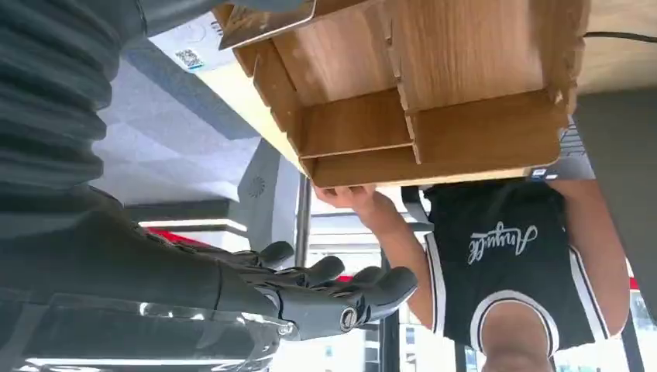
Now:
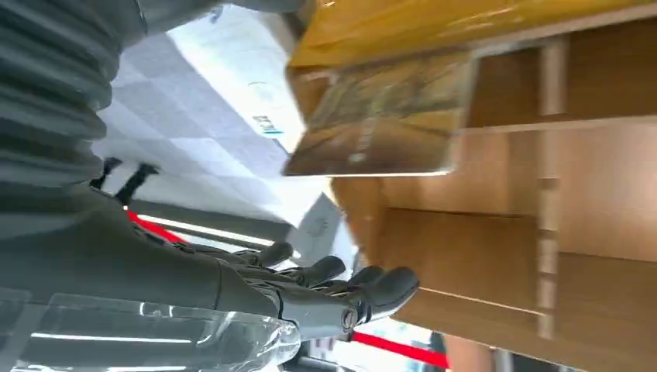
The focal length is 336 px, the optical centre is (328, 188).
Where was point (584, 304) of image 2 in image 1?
[439, 136]
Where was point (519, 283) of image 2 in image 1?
[396, 129]
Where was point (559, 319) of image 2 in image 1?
[426, 150]
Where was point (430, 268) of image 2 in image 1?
[339, 138]
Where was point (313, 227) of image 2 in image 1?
[252, 188]
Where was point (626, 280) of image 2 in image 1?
[460, 115]
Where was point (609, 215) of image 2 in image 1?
[442, 72]
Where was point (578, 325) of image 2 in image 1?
[437, 149]
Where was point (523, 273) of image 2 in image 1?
[398, 123]
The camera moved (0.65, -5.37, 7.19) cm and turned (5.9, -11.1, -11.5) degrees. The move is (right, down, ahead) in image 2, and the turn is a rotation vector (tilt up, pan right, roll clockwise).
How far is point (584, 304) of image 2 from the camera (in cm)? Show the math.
In image 1: (439, 136)
Lens distortion: small
Corrected for the turn = (439, 136) rotated by (-5.9, 11.1, 11.5) degrees = (521, 200)
Parallax in y = 200 - 304 = -104 px
Pixels from centre = 200 - 188 = 12 px
Depth = (focal length * move down - pixels from centre * move ahead) / parallax = (336 * (-5.37) - 12 * 7.19) / (-104) = (-1804.32 - 86.28) / (-104) = -1890.6 / (-104) = 18.2 cm
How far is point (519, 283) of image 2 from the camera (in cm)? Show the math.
In image 1: (396, 129)
Lens distortion: small
Corrected for the turn = (396, 129) rotated by (-5.9, 11.1, 11.5) degrees = (474, 184)
Parallax in y = 184 - 283 = -99 px
Pixels from centre = 184 - 188 = -4 px
Depth = (focal length * move down - pixels from centre * move ahead) / parallax = (336 * (-5.37) - (-4) * 7.19) / (-99) = (-1804.32 - (-28.76)) / (-99) = -1775.56 / (-99) = 17.9 cm
